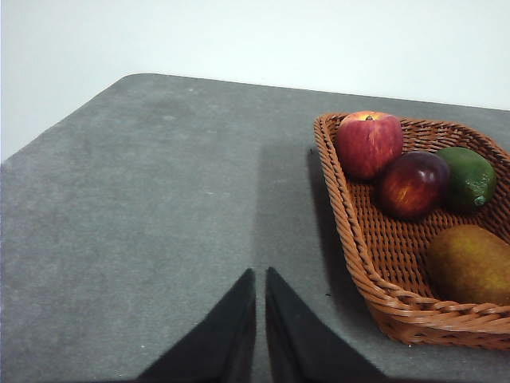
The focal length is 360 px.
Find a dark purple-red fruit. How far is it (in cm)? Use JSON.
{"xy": [413, 184], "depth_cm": 31.8}
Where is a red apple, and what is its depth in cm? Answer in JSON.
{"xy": [367, 142], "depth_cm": 36.3}
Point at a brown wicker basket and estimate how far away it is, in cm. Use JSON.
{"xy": [362, 263], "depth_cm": 21.7}
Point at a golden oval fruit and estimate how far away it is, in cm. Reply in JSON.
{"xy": [470, 263], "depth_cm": 24.3}
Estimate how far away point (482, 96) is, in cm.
71.6
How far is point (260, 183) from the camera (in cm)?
40.2
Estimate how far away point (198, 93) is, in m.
0.641
